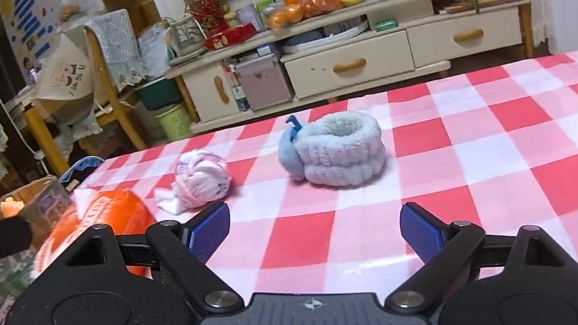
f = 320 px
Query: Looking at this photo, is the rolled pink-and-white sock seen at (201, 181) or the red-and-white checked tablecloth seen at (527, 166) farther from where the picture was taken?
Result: rolled pink-and-white sock
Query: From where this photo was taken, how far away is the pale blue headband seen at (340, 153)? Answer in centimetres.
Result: 24.8
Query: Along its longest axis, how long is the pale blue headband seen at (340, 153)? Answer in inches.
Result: 3.7
